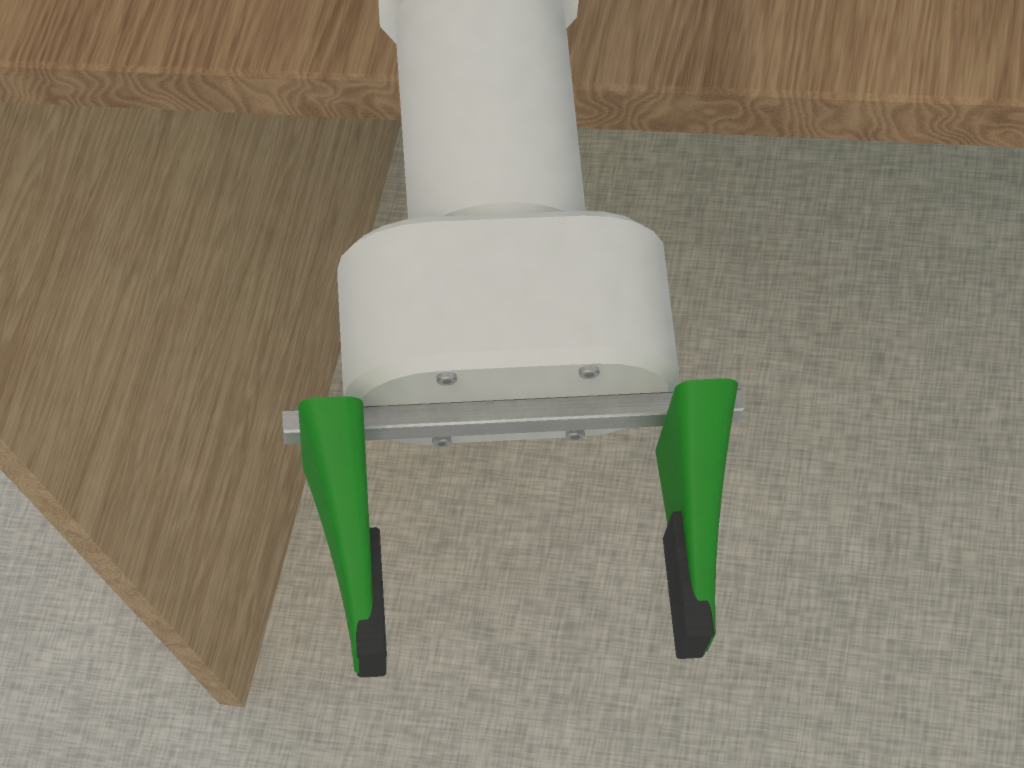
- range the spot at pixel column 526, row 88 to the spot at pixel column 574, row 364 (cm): 7.8
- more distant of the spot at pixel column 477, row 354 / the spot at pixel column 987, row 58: spot at pixel column 987, row 58
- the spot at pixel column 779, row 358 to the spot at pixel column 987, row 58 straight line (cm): 84.9
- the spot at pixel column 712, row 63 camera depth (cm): 79.3
